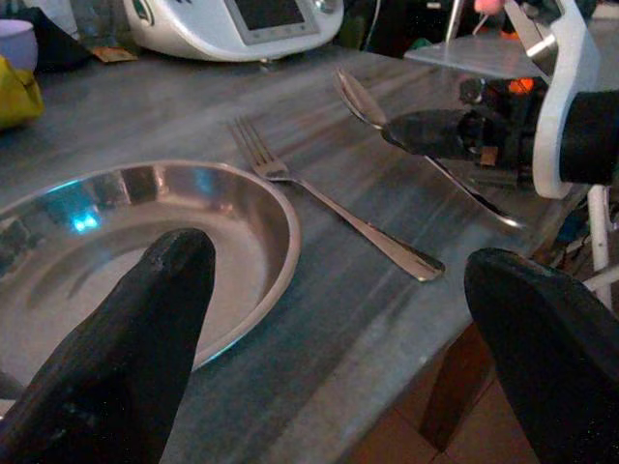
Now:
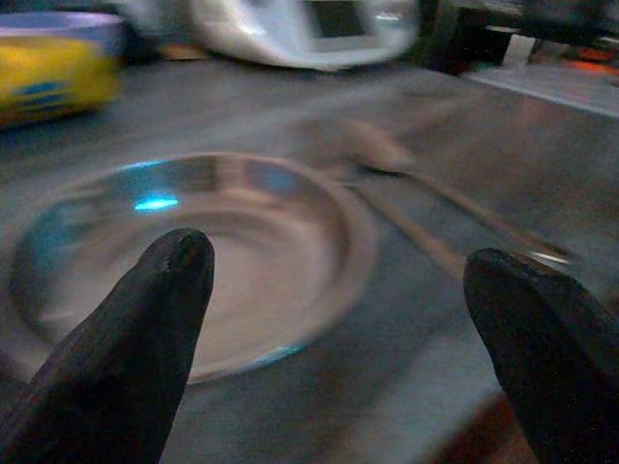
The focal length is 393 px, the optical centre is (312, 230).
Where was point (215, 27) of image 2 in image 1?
[147, 26]
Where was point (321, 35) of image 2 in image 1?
[252, 27]
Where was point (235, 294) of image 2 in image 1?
hidden
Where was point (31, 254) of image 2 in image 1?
out of view
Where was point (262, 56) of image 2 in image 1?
[197, 52]
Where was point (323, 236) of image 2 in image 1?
[262, 234]
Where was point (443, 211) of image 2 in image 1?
[380, 194]
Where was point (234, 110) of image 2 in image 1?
[171, 112]
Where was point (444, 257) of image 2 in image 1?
[381, 240]
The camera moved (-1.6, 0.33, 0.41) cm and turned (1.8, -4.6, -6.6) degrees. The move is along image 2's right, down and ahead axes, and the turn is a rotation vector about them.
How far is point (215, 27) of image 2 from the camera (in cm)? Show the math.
Same point in image 1: (147, 26)
Lens distortion: small
Corrected for the turn = (147, 26) rotated by (-1.8, 4.6, 6.6) degrees = (208, 32)
Shift in x = 208 - 215 = -7 px, too small to triangulate
Estimated depth ≈ 52.4 cm
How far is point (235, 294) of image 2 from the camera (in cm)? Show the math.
Same point in image 1: hidden, so can't triangulate
Estimated depth ≈ 17.7 cm
